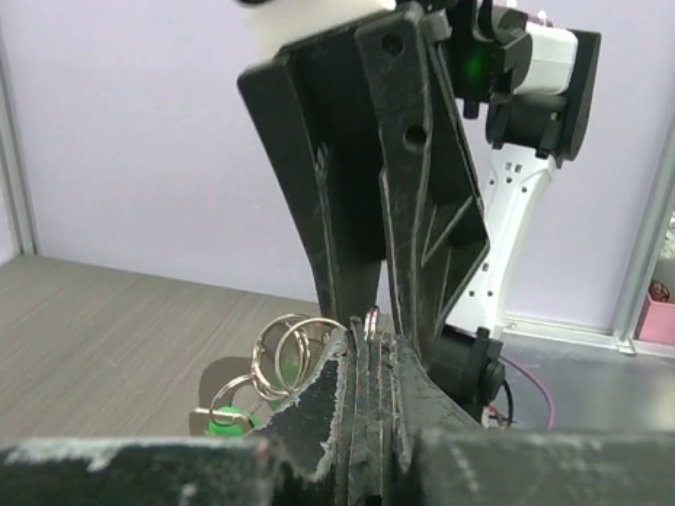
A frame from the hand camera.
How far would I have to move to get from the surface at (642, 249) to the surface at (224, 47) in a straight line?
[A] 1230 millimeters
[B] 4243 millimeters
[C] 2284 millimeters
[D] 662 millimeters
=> D
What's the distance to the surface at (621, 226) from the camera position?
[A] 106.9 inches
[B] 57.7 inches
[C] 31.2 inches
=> C
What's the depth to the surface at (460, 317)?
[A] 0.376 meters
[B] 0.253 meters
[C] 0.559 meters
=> C
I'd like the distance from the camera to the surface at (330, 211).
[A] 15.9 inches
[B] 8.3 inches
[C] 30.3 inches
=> B
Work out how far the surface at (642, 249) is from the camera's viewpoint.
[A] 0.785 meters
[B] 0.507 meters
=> A
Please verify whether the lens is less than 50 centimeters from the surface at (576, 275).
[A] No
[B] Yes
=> A
